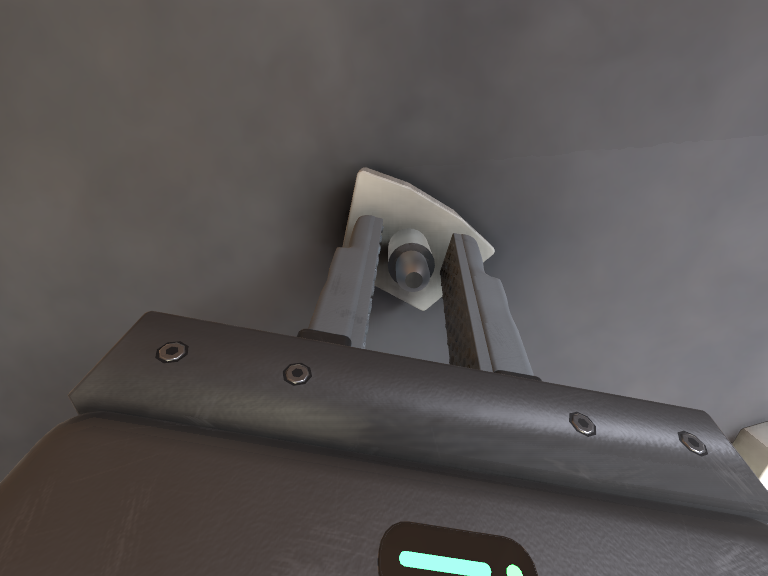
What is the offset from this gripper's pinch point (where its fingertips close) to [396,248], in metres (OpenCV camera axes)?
(-0.008, 0.003, -0.017)

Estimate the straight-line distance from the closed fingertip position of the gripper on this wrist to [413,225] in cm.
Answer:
1.1

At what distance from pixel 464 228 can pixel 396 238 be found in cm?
3.2

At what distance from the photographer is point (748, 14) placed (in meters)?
0.145

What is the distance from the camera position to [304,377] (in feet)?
0.194

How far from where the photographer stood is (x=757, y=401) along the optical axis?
21.5 centimetres

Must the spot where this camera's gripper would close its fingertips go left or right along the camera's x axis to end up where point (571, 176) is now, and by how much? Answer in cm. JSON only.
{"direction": "right", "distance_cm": 7.7}

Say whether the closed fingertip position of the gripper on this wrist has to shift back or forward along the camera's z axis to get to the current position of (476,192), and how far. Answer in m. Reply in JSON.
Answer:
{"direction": "forward", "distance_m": 0.021}

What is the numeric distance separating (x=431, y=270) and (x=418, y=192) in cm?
3.7

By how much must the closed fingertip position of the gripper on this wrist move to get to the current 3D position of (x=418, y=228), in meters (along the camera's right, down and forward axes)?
(0.003, -0.008, 0.006)

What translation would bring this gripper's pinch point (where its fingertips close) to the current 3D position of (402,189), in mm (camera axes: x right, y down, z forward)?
(-4, -24, 0)

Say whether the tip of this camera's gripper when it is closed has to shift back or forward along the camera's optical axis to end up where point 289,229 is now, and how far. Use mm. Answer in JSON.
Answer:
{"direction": "forward", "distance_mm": 30}

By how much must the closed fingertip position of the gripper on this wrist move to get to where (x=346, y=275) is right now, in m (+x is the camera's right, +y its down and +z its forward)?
(-0.023, 0.014, -0.044)

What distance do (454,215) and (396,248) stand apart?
1.46 inches

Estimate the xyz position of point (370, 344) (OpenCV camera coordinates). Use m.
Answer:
(-0.008, 0.032, 0.205)

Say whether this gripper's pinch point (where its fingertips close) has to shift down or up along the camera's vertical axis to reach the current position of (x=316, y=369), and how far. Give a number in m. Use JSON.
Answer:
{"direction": "down", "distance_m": 0.032}

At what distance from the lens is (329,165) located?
16.9 cm

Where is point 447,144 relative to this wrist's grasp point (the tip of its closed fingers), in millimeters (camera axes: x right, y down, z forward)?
(17, -48, 14)

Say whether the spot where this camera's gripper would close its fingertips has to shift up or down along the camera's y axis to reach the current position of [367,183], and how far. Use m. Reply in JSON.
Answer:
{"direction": "up", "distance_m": 0.026}

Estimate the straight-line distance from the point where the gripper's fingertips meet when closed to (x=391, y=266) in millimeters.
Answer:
19
